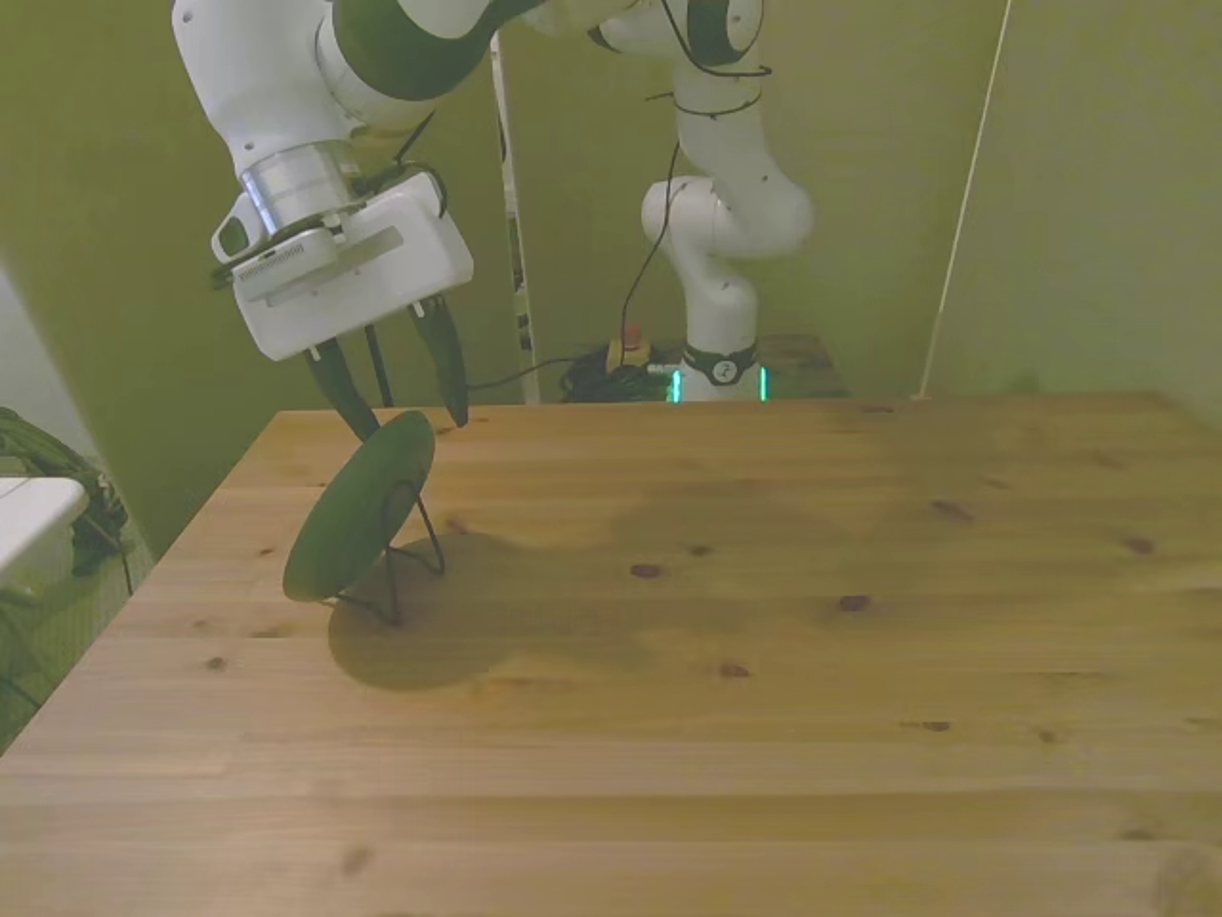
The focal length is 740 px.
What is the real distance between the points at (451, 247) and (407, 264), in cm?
3.4
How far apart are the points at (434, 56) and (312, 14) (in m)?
0.131
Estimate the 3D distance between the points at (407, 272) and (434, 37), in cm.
15.3
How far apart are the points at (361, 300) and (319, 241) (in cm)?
5.0
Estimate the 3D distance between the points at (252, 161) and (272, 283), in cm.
9.6
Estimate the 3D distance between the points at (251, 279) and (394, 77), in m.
0.198
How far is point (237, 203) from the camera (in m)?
0.540
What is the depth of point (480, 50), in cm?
51.9
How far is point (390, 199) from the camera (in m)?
0.521
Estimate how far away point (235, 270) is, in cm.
57.5
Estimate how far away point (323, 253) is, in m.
0.557
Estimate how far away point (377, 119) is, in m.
0.561
